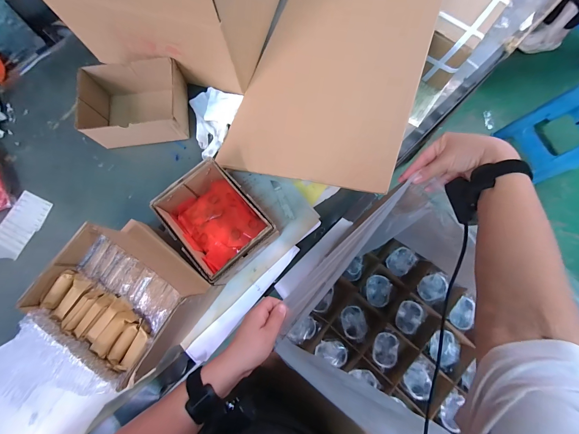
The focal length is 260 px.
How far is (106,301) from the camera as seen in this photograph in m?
0.379

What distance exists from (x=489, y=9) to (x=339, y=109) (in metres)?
0.388

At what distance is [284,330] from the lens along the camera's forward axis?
391mm

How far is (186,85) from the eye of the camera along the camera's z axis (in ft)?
2.005

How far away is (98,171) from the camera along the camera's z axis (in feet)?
1.954

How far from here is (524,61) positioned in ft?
4.301

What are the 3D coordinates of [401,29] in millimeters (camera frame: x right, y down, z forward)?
(210, -350, 479)

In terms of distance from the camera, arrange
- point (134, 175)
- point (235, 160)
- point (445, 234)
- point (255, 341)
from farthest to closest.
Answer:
point (134, 175), point (235, 160), point (445, 234), point (255, 341)

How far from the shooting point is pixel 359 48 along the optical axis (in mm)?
483

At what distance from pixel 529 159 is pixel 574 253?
0.532m

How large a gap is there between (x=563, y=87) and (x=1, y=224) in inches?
84.60

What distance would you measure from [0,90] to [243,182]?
0.663 metres

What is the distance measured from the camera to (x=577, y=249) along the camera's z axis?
1286 millimetres

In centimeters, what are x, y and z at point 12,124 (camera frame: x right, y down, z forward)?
(-68.0, -22.6, 63.0)

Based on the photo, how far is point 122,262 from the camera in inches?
15.88

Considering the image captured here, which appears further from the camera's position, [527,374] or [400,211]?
[400,211]

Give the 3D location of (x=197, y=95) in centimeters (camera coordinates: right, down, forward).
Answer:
(-22.5, -29.7, 62.7)

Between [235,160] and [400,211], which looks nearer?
[400,211]

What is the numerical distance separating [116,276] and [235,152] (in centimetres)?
31.0

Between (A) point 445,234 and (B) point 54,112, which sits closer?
(A) point 445,234

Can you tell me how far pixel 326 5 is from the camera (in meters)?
0.575

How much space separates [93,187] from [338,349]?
681 mm

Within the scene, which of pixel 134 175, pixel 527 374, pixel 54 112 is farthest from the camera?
pixel 54 112
